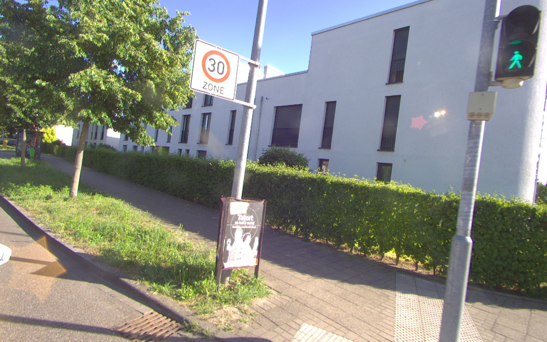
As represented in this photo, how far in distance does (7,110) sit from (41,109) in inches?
51.1

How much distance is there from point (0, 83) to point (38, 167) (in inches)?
169

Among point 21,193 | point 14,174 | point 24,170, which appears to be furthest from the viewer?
point 24,170

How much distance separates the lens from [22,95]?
13.8 metres

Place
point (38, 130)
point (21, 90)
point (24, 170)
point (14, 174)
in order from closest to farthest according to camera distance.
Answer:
point (14, 174) → point (24, 170) → point (21, 90) → point (38, 130)

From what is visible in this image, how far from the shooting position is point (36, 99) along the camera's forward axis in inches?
540

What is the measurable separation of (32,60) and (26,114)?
26.1 ft

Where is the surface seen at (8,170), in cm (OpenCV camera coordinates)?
(-1239, -35, 1309)

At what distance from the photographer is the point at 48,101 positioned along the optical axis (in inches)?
572

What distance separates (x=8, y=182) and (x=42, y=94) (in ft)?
19.4

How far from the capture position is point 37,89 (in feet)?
44.8

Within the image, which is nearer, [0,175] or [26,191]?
[26,191]

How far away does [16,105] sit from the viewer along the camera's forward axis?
43.0ft

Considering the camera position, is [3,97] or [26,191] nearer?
[26,191]

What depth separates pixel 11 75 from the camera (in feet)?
45.1

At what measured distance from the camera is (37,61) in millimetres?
7669

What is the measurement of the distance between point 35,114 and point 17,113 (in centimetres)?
101

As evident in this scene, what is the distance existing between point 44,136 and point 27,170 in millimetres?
15339

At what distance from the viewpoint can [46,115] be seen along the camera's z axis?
570 inches

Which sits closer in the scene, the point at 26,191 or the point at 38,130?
the point at 26,191

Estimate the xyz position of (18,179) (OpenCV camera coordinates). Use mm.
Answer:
(-9416, 13, 10323)

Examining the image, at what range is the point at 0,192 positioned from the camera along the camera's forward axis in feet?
28.4

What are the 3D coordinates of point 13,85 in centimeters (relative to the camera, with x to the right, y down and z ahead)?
(-1281, -440, 1379)
